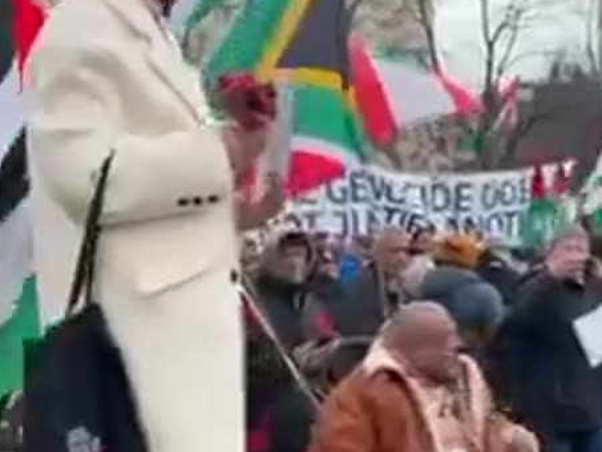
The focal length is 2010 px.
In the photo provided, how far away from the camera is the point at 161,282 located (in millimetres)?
4177

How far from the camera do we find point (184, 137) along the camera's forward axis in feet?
13.7

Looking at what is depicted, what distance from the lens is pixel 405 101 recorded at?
8881 millimetres

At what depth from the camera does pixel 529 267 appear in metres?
10.7

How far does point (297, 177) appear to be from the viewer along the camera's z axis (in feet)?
24.6

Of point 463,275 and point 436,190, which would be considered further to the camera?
point 436,190

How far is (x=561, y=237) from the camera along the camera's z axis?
31.5 ft

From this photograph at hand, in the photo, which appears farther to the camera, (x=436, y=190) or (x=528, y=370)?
(x=436, y=190)

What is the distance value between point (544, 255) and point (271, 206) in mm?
6083

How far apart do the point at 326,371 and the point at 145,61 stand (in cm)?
314

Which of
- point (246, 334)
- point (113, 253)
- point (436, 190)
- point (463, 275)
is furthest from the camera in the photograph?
point (436, 190)

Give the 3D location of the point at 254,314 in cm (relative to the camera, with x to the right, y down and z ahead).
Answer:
(-12, 22, 500)

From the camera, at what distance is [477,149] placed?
32097 mm

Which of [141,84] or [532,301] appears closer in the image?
[141,84]

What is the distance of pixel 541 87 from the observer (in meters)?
49.6

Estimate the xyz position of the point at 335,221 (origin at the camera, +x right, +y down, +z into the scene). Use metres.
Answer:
(0.21, -0.03, 12.17)

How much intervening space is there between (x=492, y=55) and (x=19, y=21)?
39.8 meters

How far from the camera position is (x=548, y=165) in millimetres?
16023

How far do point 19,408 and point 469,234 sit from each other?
7.63 m

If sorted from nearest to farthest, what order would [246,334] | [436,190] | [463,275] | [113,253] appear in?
[113,253], [246,334], [463,275], [436,190]

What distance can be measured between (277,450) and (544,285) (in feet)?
9.71

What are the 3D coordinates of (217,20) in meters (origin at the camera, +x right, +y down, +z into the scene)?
(-0.38, -0.95, 9.38)

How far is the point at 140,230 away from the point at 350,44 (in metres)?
3.87
